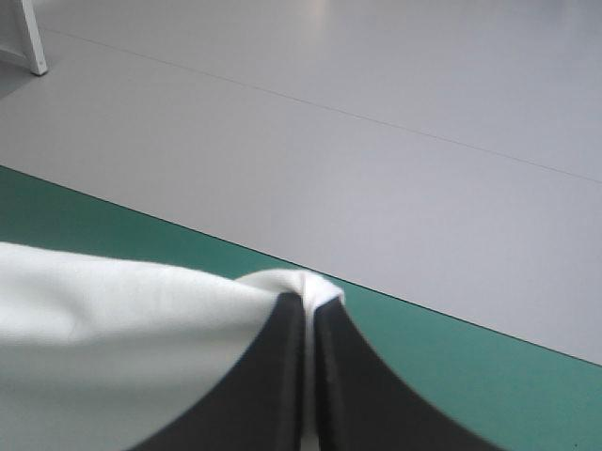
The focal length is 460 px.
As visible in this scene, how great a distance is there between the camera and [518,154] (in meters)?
0.82

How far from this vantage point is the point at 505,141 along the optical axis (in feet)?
2.77

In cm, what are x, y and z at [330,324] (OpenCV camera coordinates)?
(0.6, 2.6, 9.8)

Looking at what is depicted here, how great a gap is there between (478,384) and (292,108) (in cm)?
53.7

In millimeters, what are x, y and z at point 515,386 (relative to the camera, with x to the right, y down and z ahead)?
(234, 199, 509)

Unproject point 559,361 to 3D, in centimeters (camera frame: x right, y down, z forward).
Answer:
(29.8, 18.2, 54.0)

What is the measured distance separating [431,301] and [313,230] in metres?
0.18

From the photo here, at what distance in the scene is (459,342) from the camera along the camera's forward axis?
0.54 metres

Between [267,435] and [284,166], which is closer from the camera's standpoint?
[267,435]

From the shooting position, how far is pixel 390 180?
0.73m

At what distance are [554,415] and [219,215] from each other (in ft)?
1.49

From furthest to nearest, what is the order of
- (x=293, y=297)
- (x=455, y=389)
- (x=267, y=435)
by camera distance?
(x=455, y=389) > (x=293, y=297) > (x=267, y=435)

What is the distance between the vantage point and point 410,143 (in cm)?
80.6

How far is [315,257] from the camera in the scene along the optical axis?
0.60 m

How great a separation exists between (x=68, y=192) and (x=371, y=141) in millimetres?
474

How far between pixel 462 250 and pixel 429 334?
0.496 ft

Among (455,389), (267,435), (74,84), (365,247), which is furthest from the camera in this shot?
(74,84)

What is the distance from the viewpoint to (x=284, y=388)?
0.08 m

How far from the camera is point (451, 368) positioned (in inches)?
20.28

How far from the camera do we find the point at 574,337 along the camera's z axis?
566 millimetres

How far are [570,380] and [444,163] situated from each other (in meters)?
0.37

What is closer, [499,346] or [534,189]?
[499,346]

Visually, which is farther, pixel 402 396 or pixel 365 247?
pixel 365 247
